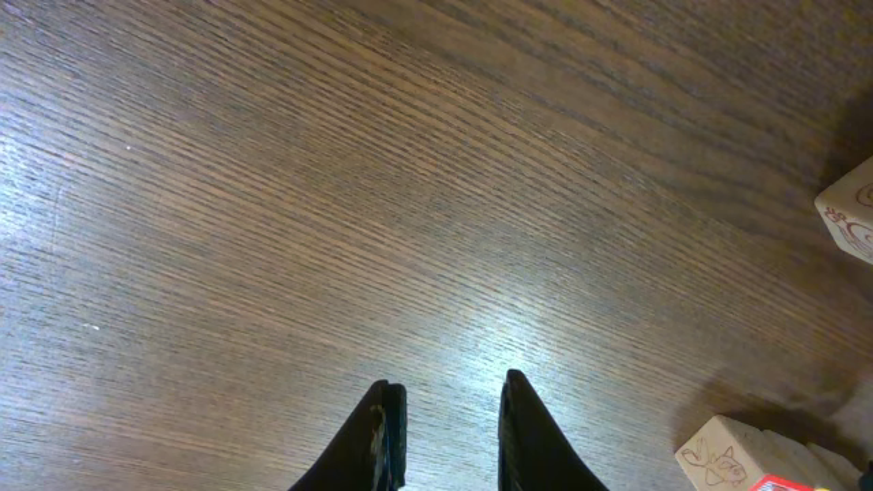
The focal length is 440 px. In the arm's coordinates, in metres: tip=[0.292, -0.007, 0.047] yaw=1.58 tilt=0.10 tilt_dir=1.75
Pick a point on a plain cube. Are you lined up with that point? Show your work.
Plain cube: at (843, 203)
Where the gripper would land: (416, 271)
Error right in the image ≈ 0.139 m
Error up in the image ≈ 0.025 m
Image right, in the arm's axes = (cos(yaw), sin(yaw)) = (cos(1.58), sin(1.58)) = (-0.009, 1.000)
Image up, in the arm's axes = (-sin(yaw), cos(yaw)) = (-1.000, -0.009)
Move = error right × image right + error up × image up = 0.139 × (-0.009, 1.000) + 0.025 × (-1.000, -0.009) = (-0.026, 0.139) m
Target = tip + move = (0.292, -0.007) + (-0.026, 0.139) = (0.266, 0.132) m
Distance to move = √((-0.026)² + 0.139²) = 0.141 m
Lined up (within 0.02 m)? 0.141 ≥ 0.02, so no
